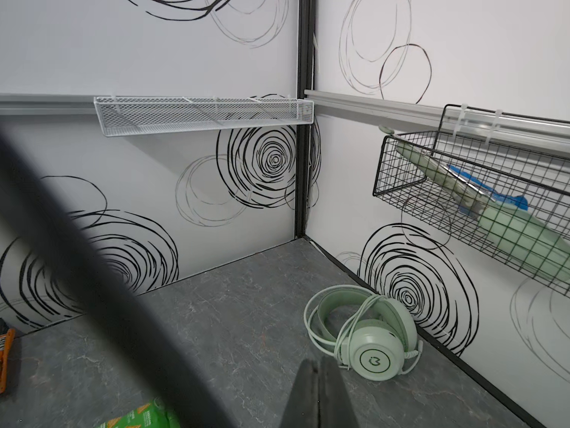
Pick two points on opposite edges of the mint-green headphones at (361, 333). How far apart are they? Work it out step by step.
Physical size ~ 15.1 cm
Opposite edges: (346, 367), (379, 294)
Apparent size = sqrt((379 - 346)**2 + (367 - 294)**2) = 80 px
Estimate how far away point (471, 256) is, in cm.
49.6
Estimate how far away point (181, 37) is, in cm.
52.7
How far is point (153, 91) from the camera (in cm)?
53.3
